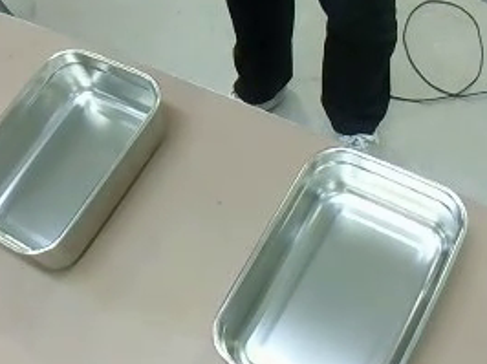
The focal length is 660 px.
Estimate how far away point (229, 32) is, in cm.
179.8
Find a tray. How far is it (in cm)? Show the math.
Pixel: (330, 300)
Opposite edges: (261, 241), (423, 322)
Apparent size = √((423 - 261)² + (322 - 241)²) = 181 px
Actual size ≈ 13.5 cm
Depth = focal length × actual size / apparent size = 660 × 13.5 / 181 = 49.2 cm
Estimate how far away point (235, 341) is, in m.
0.474
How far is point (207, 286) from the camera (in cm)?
52.0
